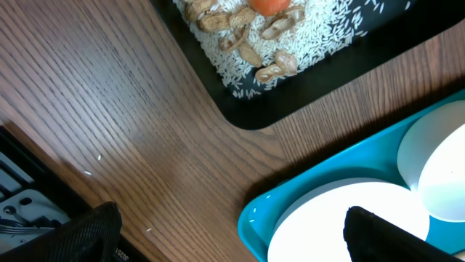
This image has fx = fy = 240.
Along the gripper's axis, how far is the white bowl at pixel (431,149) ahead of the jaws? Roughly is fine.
Around 4 in to go.

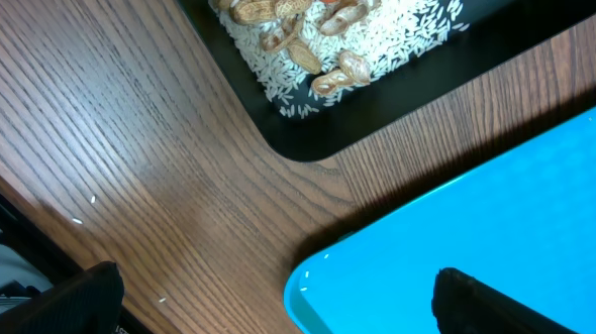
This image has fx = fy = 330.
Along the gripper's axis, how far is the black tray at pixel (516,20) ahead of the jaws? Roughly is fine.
Around 5 in to go.

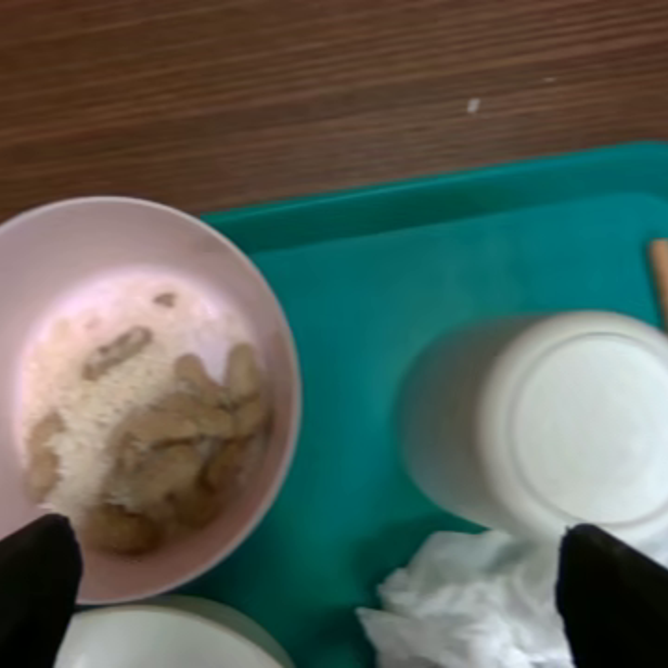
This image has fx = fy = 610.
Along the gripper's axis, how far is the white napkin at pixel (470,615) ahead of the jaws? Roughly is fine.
Around 2 in to go.

